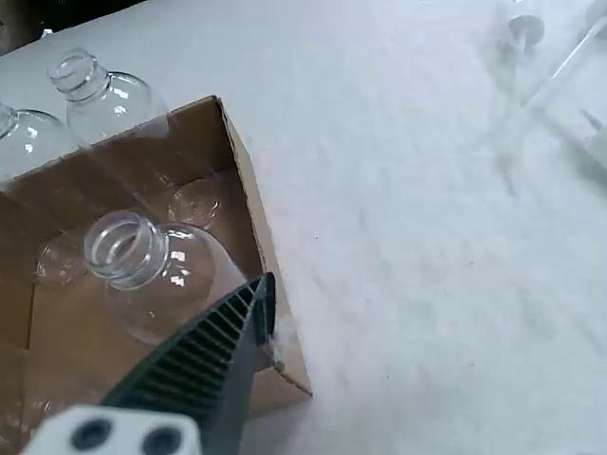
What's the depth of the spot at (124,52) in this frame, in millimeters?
about 381 mm
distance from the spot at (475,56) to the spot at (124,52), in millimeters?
about 294 mm
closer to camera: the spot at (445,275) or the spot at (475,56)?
the spot at (445,275)
